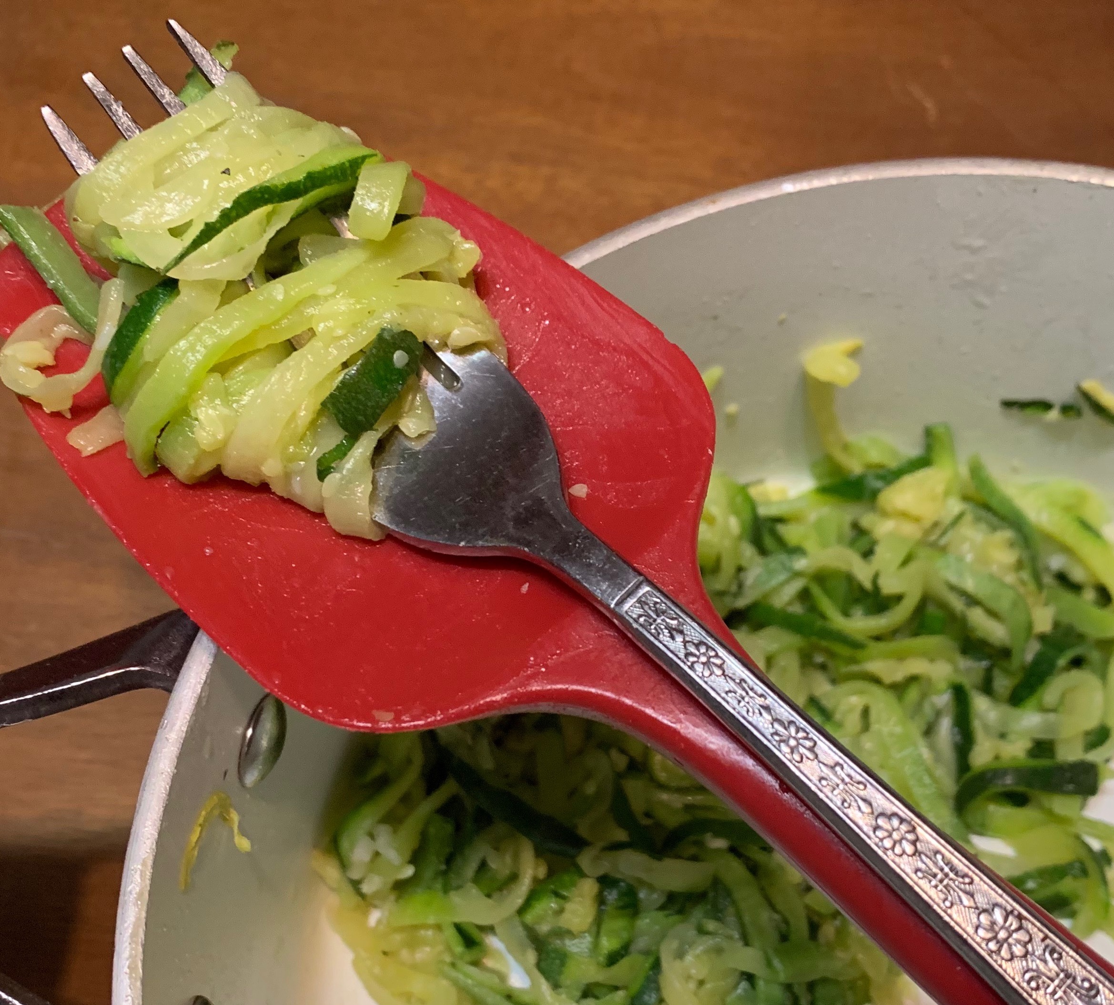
distance camera to the fork tine near [154, 83]: 20.0 centimeters
point [911, 217] depth from viewpoint: 23.6 centimeters
distance camera to point [367, 184]: 18.5 centimeters
point [592, 828] camera range: 23.6 centimeters
direct distance the fork tine near [154, 83]–point [348, 630]: 8.3 centimeters
point [348, 630] depth from viewpoint: 19.0 centimeters
